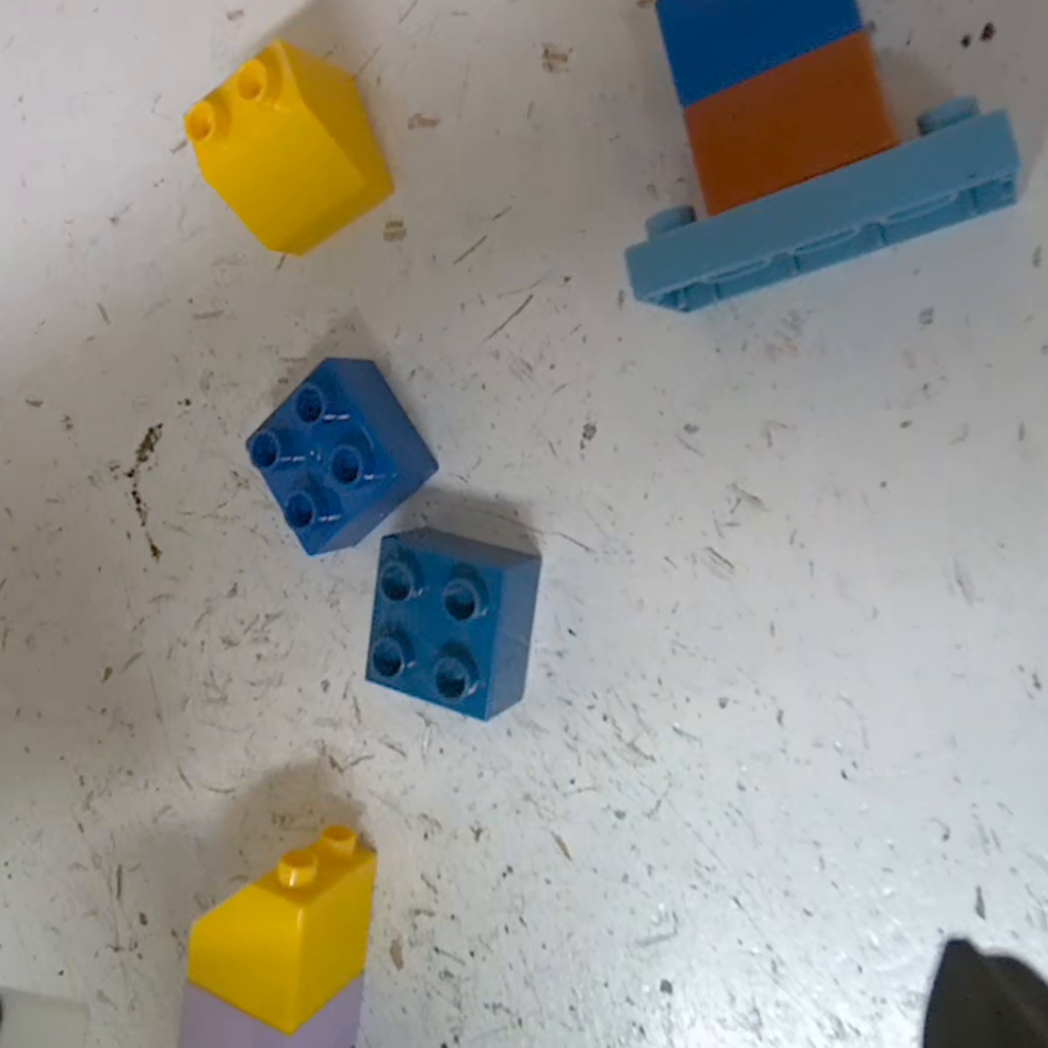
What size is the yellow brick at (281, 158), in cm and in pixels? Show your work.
Physical size ~ 4.1 cm
Opposite edges: (226, 206), (361, 92)
Size in the image = sqrt((361 - 226)**2 + (206 - 92)**2) = 177 px
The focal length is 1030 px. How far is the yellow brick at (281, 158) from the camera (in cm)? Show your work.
Distance = focal length * physical size / size in the image = 1030 * 4.1 / 177 = 23.9 cm
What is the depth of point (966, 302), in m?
0.19
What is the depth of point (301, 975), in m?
0.23
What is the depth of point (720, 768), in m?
0.22
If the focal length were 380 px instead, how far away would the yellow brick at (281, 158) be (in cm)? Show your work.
Distance = focal length * physical size / size in the image = 380 * 4.1 / 177 = 8.8 cm
